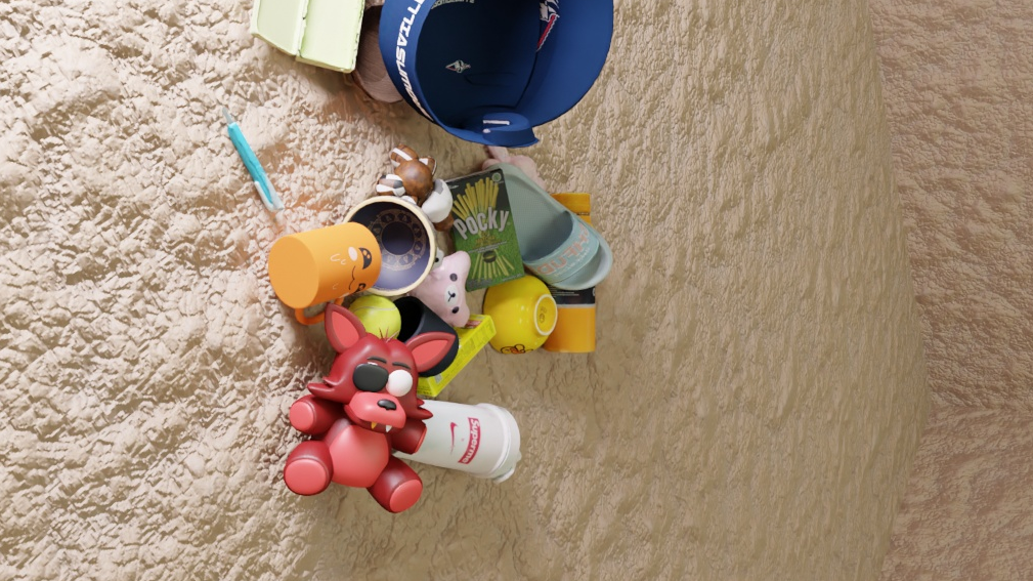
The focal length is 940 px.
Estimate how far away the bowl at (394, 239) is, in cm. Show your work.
Edges: (391, 195), (391, 296)
Physical size across the line of sight ≈ 11.6 cm
Apparent size = 296 - 195 = 101 px
Distance from the camera = focal length * physical size / apparent size = 940 * 11.6 / 101 = 108.0 cm
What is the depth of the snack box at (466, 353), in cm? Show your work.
Edges: (491, 317), (418, 392)
Physical size across the line of sight ≈ 13.4 cm
Apparent size = sqrt((491 - 418)^2 + (392 - 317)^2) = 105 px
Distance from the camera = focal length * physical size / apparent size = 940 * 13.4 / 105 = 120.0 cm
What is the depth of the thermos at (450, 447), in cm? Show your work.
Edges: (394, 452), (506, 479)
Physical size across the line of sight ≈ 14.2 cm
Apparent size = sqrt((506 - 394)^2 + (479 - 452)^2) = 115 px
Distance from the camera = focal length * physical size / apparent size = 940 * 14.2 / 115 = 116.1 cm
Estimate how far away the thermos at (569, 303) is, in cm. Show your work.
Edges: (569, 192), (569, 353)
Physical size across the line of sight ≈ 23.6 cm
Apparent size = 353 - 192 = 161 px
Distance from the camera = focal length * physical size / apparent size = 940 * 23.6 / 161 = 137.8 cm
